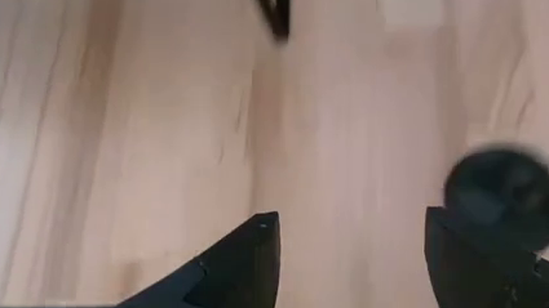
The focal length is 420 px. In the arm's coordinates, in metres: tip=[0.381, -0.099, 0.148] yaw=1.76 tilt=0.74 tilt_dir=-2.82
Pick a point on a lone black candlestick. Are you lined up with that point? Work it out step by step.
Lone black candlestick: pixel (506, 196)
Spot straight below the gripper: (365, 283)
Error right in the picture: about 0.084 m
Error up in the picture: about 0.047 m
Picture right, in the arm's axes = (cos(yaw), sin(yaw)) = (cos(1.76), sin(1.76)) = (-0.188, 0.982)
Picture up, in the arm's axes = (-sin(yaw), cos(yaw)) = (-0.982, -0.188)
Move = error right * picture right + error up * picture up = 0.084 * (-0.188, 0.982) + 0.047 * (-0.982, -0.188) = (-0.062, 0.074) m
New position = tip + move = (0.381, -0.099) + (-0.062, 0.074) = (0.319, -0.025) m
Distance to move = sqrt((-0.062)^2 + 0.074^2) = 0.097 m
Lined up (within 0.02 m)? 0.097 >= 0.02, so no
